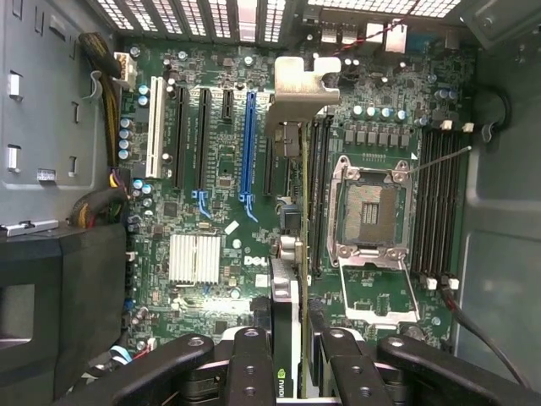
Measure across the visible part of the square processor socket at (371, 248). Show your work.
Real span ≈ 13.6 cm
Opposite edges: (367, 167), (375, 324)
Span in the image = √((375 − 367)² + (324 − 167)²) = 157 px
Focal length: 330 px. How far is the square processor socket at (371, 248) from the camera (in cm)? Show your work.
Depth = focal length × real span / span in the image = 330 × 13.6 / 157 = 28.6 cm
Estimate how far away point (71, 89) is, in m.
0.229
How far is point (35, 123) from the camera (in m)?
0.194
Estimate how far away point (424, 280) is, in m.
0.303
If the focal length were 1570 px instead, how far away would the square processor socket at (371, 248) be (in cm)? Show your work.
Depth = focal length × real span / span in the image = 1570 × 13.6 / 157 = 136.0 cm
